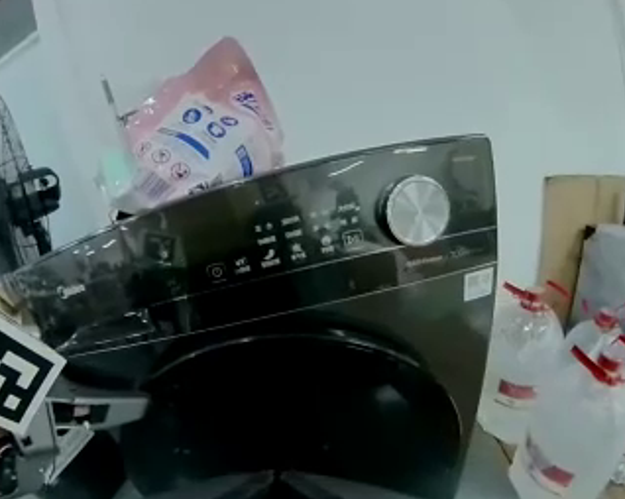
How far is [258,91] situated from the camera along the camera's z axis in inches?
16.22

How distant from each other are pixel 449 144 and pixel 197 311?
0.305 metres

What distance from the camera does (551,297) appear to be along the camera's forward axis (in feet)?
2.722

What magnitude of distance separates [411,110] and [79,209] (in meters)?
1.221

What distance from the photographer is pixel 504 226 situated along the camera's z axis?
3.571 feet

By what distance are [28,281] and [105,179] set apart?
0.176 m

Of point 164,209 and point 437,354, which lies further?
point 437,354

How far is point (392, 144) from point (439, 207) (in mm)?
73

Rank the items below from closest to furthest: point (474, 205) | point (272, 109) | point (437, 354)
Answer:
point (474, 205), point (437, 354), point (272, 109)

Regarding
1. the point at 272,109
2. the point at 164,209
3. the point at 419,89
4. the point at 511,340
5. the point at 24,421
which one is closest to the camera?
the point at 24,421

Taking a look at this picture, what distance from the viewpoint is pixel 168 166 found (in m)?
0.293

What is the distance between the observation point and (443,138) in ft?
0.949

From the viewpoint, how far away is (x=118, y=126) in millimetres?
896

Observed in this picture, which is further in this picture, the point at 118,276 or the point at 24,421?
the point at 118,276

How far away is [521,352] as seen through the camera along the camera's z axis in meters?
0.748

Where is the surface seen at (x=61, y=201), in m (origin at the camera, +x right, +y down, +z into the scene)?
(-0.933, -0.237, 0.930)

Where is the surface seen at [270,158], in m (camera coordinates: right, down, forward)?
(-0.057, -0.129, 0.418)

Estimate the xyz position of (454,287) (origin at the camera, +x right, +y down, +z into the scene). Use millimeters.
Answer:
(159, 37, 317)

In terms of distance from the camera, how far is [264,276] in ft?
0.951

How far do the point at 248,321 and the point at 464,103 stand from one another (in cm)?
108.5

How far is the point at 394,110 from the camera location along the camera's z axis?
0.982m

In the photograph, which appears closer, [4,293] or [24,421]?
[24,421]

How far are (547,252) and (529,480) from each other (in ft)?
3.004
